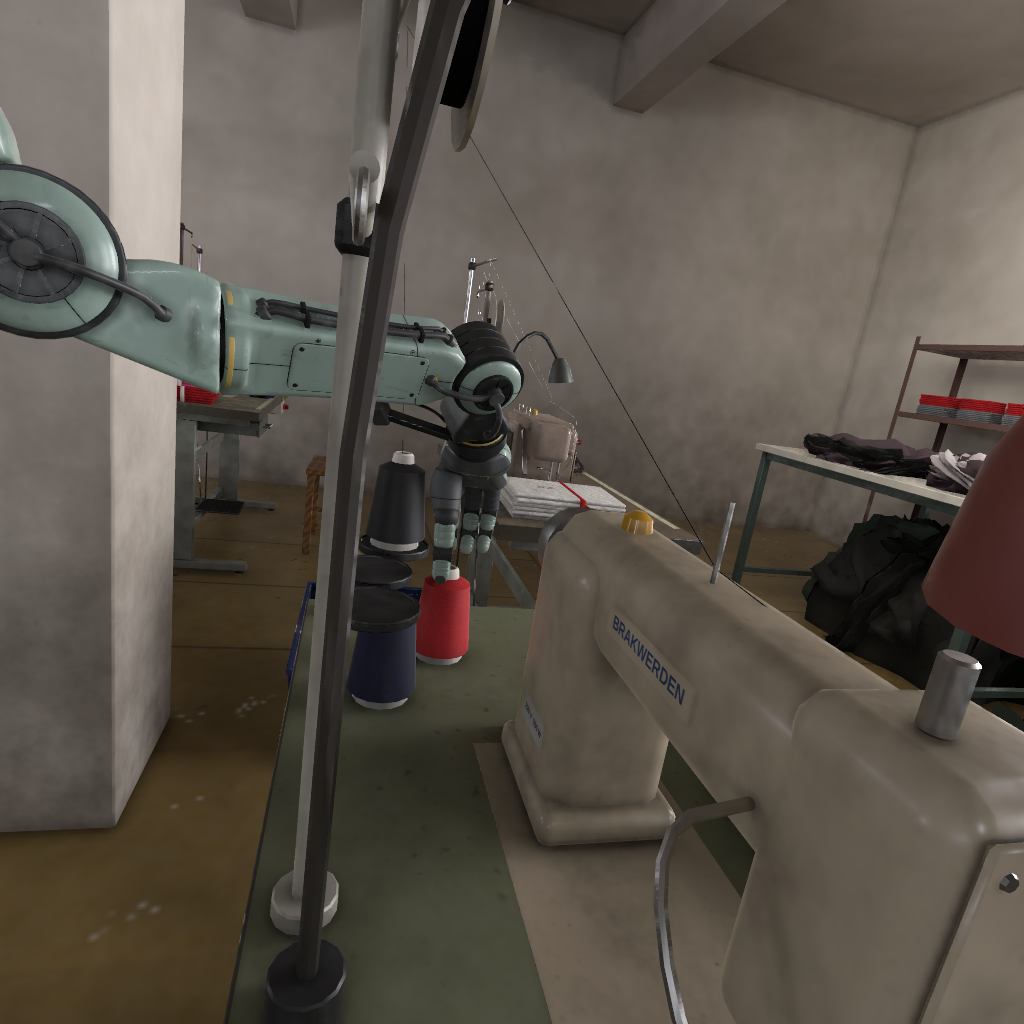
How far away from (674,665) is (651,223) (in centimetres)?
505.3

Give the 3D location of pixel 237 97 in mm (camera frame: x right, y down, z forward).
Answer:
(-1744, -2634, 3938)

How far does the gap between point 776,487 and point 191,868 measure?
541.1 centimetres

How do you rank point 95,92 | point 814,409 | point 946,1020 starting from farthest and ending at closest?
point 814,409 > point 95,92 > point 946,1020

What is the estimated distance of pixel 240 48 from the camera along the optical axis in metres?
3.87

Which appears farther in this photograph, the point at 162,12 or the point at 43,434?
the point at 162,12

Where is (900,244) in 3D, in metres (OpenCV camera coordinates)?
(3.207, -2.208, 5.115)

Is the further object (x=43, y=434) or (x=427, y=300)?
(x=427, y=300)

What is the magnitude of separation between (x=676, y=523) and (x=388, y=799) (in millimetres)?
5042

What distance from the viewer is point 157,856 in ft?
4.38

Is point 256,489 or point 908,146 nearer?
point 256,489

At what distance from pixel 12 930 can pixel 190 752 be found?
1.789ft

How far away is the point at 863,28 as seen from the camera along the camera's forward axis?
385.8cm

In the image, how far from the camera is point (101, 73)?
3.386 feet

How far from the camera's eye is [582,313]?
4.81 meters

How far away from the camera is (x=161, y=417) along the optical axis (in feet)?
4.82

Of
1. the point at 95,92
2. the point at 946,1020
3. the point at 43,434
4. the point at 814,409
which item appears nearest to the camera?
the point at 946,1020

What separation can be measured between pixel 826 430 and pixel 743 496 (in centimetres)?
96.6

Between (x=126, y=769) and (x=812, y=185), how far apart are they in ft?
19.06

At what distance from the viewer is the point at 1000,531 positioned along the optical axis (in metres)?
0.15

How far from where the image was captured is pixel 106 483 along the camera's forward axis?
3.931ft

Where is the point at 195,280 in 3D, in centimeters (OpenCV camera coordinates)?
(-22.2, -16.3, 43.5)

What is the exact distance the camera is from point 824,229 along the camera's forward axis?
5094 millimetres
